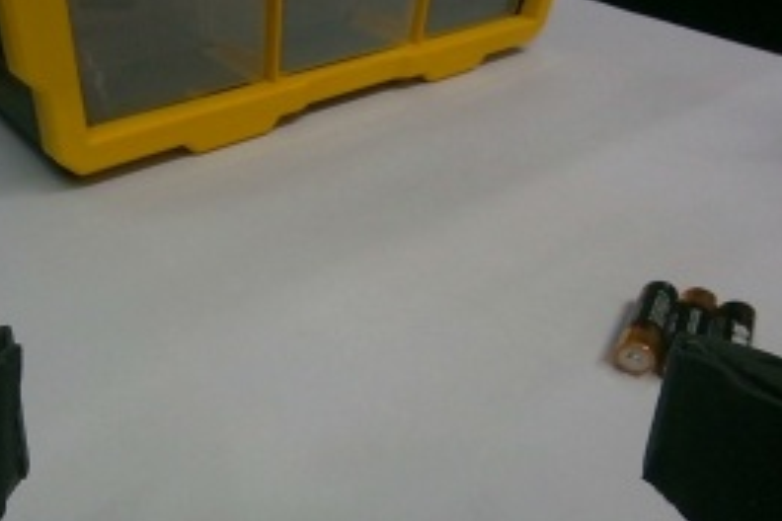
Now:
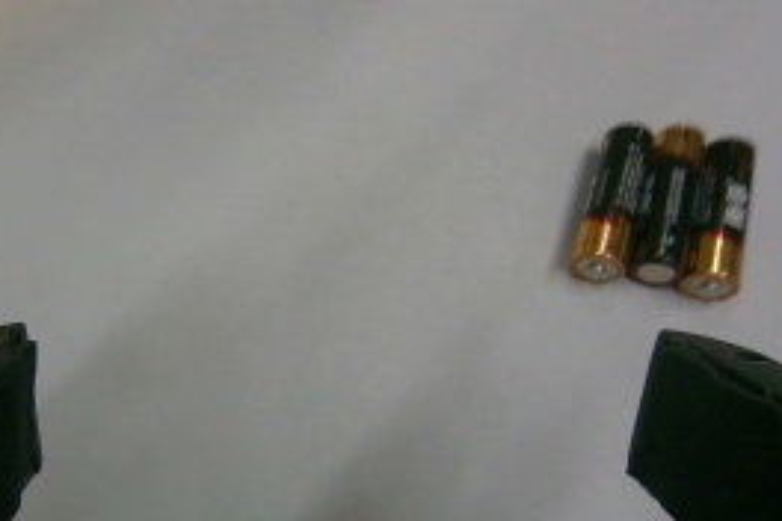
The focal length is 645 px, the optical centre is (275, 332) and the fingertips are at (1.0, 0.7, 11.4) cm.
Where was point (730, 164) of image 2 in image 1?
[736, 315]
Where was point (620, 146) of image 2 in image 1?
[652, 291]
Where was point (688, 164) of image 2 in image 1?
[704, 308]
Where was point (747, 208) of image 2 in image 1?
[750, 340]
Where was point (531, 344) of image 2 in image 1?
[579, 401]
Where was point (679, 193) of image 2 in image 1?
[697, 321]
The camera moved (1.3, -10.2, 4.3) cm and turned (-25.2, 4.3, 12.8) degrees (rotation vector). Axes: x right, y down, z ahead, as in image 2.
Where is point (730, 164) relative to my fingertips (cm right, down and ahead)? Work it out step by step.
Same point in image 1: (736, 315)
Lens distortion: small
With the camera's turn undone = (736, 315) rotated by (25.2, -4.3, -12.8) degrees = (680, -95)
Disparity in y = -95 − 164 = -259 px
Pixels from centre = -95 − 332 = -427 px
Depth = (focal length × move down − pixels from centre × move ahead) ÷ disparity = (645 × (-10.2) − (-427) × 4.3) ÷ (-259) = (-6579 − (-1836.1)) ÷ (-259) = -4742.9 ÷ (-259) = 18.3 cm
Right of the camera = (x − centre x) × depth ÷ focal length = (730 − 275) × 18.3 ÷ 645 = 12.9 cm
Down from the camera = (y − centre y) × depth ÷ focal length = (164 − 332) × 18.3 ÷ 645 = -4.8 cm
From the fingertips = (right, down, depth) − fingertips = (12.9, -4.8, 18.3) − (1.0, 0.7, 11.4) = (11.9, -5.5, 6.9) cm
If I closed now, would that point be between the fingertips? no
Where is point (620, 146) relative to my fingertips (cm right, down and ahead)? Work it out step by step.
Same point in image 1: (652, 291)
Lens distortion: small
With the camera's turn undone = (652, 291) rotated by (25.2, -4.3, -12.8) degrees = (591, -106)
Disparity in y = -106 − 146 = -252 px
Pixels from centre = -106 − 332 = -438 px
Depth = (focal length × move down − pixels from centre × move ahead) ÷ disparity = (645 × (-10.2) − (-438) × 4.3) ÷ (-252) = (-6579 − (-1883.4)) ÷ (-252) = -4695.6 ÷ (-252) = 18.6 cm
Right of the camera = (x − centre x) × depth ÷ focal length = (620 − 275) × 18.6 ÷ 645 = 9.9 cm
Down from the camera = (y − centre y) × depth ÷ focal length = (146 − 332) × 18.6 ÷ 645 = -5.4 cm
From the fingertips = (right, down, depth) − fingertips = (9.9, -5.4, 18.6) − (1.0, 0.7, 11.4) = (8.9, -6.1, 7.2) cm
If I closed now, would that point be between the fingertips? no
